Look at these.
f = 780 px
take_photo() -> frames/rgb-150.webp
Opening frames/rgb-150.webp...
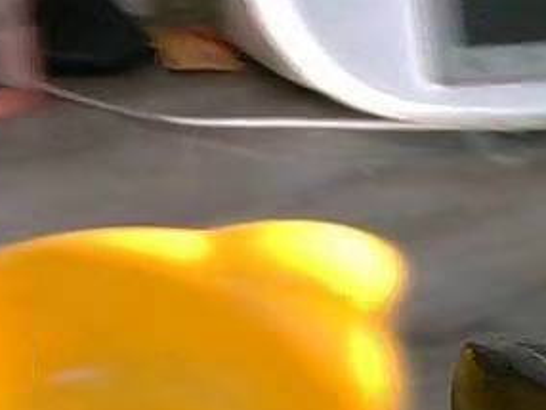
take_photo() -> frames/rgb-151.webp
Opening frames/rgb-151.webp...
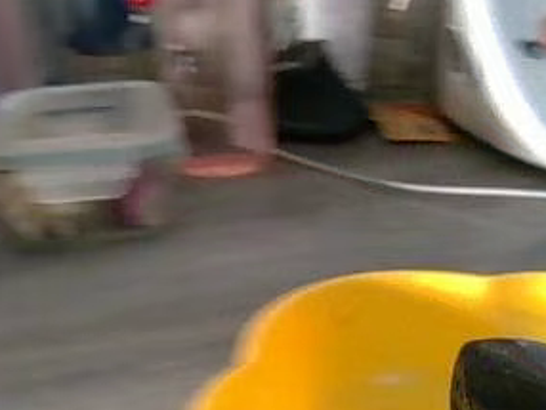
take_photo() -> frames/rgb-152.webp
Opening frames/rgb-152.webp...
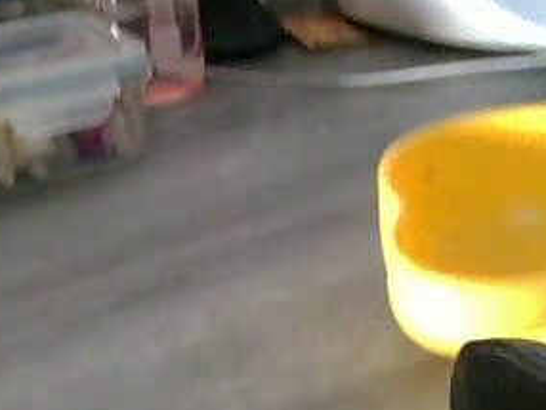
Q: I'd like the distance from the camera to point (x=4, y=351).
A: 257 mm
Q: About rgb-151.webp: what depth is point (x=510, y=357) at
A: 94 mm
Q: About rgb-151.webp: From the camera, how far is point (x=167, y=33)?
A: 498 mm
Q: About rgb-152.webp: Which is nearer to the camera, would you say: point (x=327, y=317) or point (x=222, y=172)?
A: Point (x=327, y=317)
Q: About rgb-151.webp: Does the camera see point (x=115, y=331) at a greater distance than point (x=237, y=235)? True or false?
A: False
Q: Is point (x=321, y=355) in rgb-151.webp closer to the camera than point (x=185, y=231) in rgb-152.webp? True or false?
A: True
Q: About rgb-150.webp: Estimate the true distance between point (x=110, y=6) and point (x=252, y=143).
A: 169 mm
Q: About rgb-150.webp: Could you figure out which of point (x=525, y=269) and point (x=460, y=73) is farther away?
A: Point (x=460, y=73)
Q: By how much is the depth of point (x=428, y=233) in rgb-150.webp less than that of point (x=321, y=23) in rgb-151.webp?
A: 285 mm
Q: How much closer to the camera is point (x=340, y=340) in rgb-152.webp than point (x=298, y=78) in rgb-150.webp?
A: 165 mm
